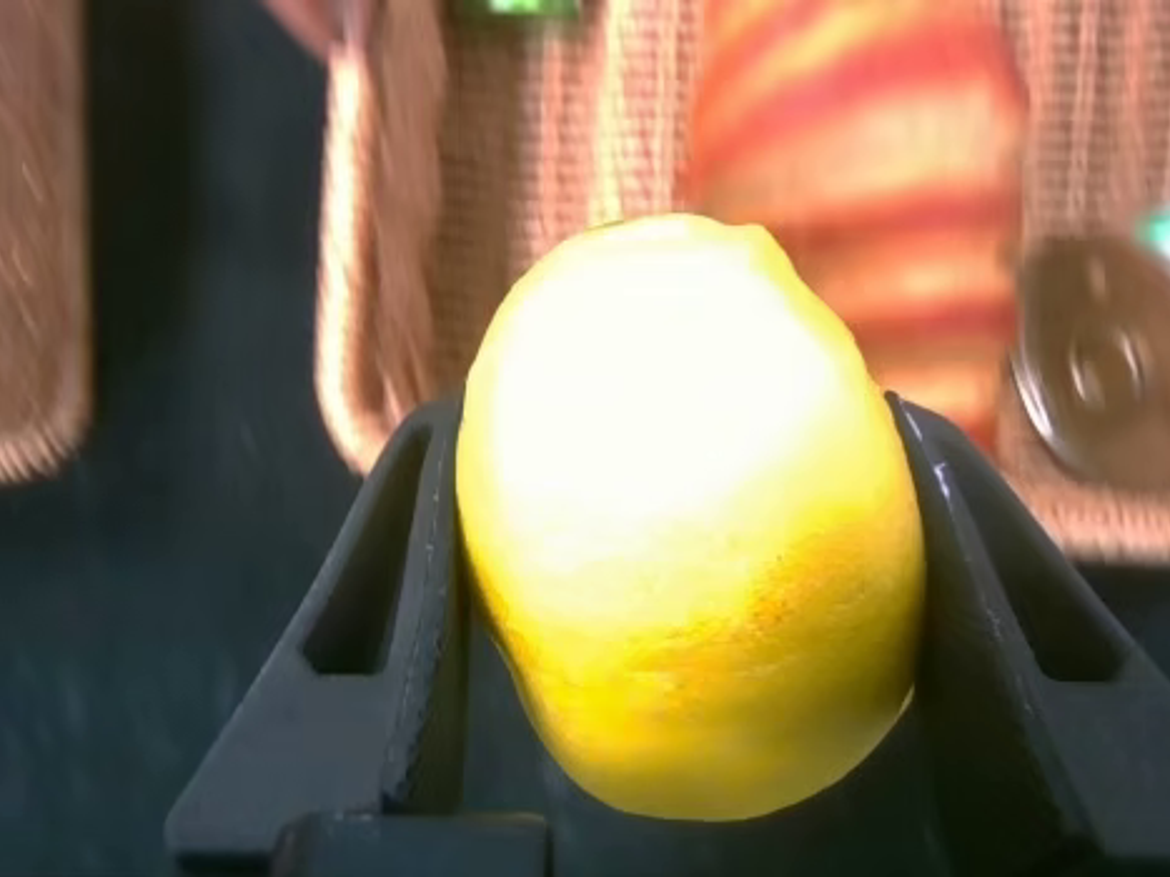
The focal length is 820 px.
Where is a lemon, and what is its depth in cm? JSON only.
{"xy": [692, 537], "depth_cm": 9.5}
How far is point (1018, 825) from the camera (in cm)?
8.5
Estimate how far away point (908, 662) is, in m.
0.109
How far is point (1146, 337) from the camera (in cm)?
18.2
